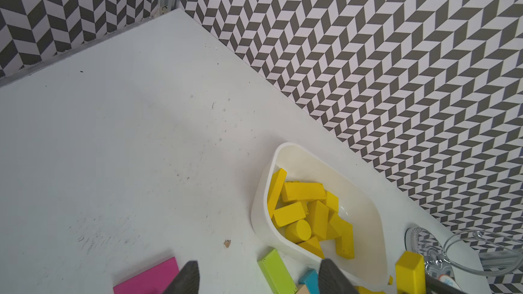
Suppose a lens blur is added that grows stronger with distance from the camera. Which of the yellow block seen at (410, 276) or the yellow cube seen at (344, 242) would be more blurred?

the yellow cube

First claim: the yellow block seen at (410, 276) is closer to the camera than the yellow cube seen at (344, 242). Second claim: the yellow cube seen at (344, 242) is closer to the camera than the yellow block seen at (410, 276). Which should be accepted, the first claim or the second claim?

the first claim

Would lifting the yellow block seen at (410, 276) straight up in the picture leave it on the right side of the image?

yes

